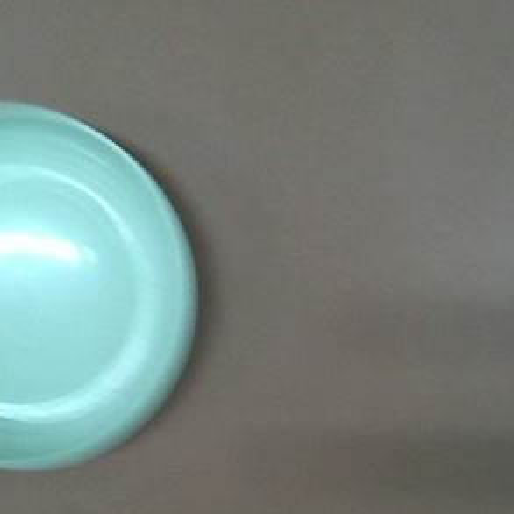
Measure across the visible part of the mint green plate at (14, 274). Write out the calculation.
True size ≈ 20.0 cm
Opposite edges: (13, 104), (13, 467)
Apparent size = 467 - 104 = 363 px
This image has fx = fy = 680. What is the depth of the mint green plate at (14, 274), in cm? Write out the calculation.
Distance from the camera = focal length · true size / apparent size = 680 · 20.0 / 363 = 37.5 cm
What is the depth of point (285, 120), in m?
0.39
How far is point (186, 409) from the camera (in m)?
0.41
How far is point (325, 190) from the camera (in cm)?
39.1
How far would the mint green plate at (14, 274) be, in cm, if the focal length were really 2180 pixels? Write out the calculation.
Distance from the camera = focal length · true size / apparent size = 2180 · 20.0 / 363 = 120.1 cm
